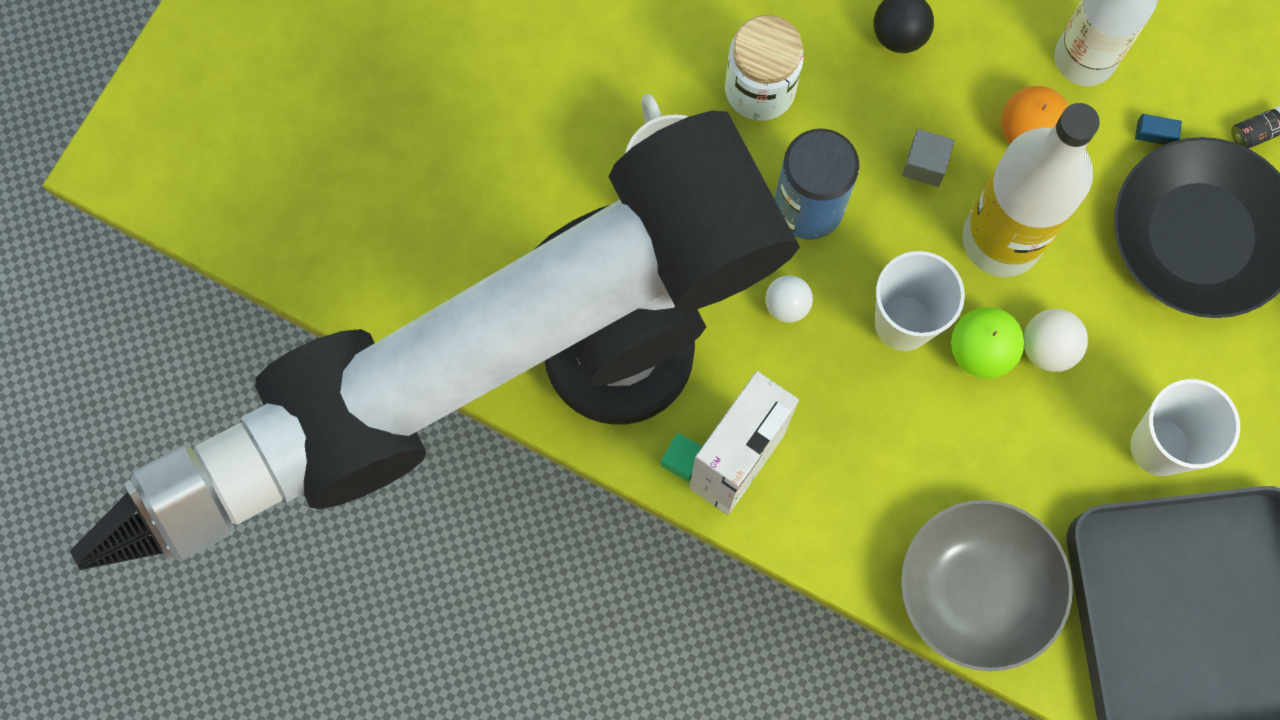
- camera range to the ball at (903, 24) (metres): 1.70
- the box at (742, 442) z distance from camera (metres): 1.50
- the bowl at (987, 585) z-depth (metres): 1.63
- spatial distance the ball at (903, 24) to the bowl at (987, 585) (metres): 0.52
